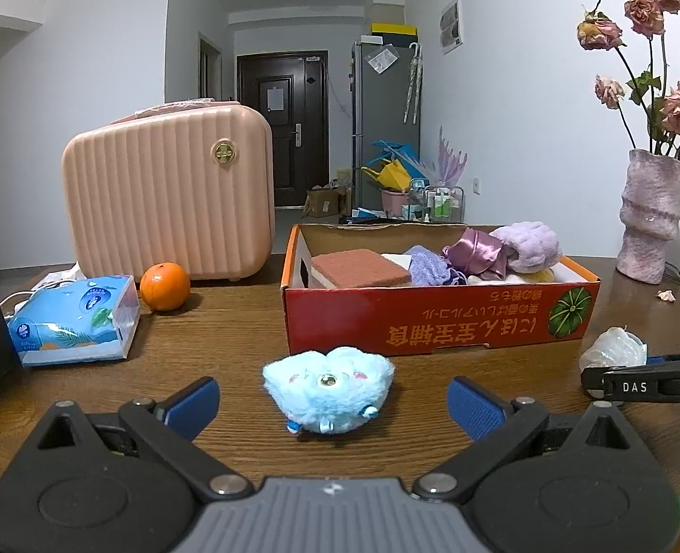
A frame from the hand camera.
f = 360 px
Q1. depth from camera for the fluffy blue plush at x=329, y=388
A1. 220mm.

Q2. Camera-wise, the tissue pack at x=75, y=320 or the pink suitcase at x=168, y=195, which is closer?
A2. The tissue pack.

Q3. Which sits closer to the camera, point x=612, y=237 or the box at x=432, y=316, in this frame?
A3. The box at x=432, y=316.

Q4. Please tell me the depth of point x=570, y=404 as seen from the camera.
A4. 239mm.

Q5. How far into the scene is point x=236, y=237, counting from the camera?
A5. 436mm.

Q6. Please report the distance between the lens and point x=261, y=409.
A6. 251mm.

Q7. What is the distance between the camera and point x=618, y=316?
A7. 373mm.

